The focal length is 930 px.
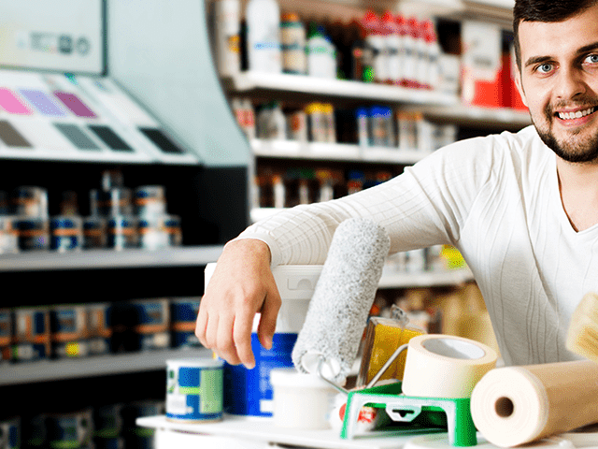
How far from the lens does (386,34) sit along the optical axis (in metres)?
3.77

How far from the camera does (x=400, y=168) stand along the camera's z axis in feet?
13.7

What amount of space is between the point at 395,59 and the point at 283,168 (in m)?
0.66

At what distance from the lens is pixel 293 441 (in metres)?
1.30

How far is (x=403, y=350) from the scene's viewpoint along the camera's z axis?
1389mm

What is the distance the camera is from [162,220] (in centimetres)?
308

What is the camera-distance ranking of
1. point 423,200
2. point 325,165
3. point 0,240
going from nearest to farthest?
point 423,200, point 0,240, point 325,165

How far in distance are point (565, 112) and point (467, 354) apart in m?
0.49

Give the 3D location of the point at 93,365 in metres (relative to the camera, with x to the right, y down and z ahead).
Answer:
(-0.64, 0.44, 2.95)

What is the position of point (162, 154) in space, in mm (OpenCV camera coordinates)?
(-463, -236, 3189)

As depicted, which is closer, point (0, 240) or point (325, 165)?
point (0, 240)

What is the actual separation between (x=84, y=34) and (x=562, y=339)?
240 cm

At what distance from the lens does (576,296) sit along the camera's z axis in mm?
1618

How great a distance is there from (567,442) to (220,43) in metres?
2.59

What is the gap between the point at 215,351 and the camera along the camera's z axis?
55.4 inches

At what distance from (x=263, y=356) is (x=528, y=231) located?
56 cm

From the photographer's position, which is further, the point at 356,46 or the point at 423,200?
the point at 356,46

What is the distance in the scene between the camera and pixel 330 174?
3896 millimetres

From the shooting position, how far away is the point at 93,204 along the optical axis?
3.13 m

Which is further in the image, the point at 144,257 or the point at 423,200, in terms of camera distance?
the point at 144,257

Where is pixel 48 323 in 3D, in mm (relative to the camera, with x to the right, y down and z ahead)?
(-768, 303, 2907)

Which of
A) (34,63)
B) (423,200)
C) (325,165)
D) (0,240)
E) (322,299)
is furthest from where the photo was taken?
(325,165)

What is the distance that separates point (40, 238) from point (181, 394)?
1563 millimetres
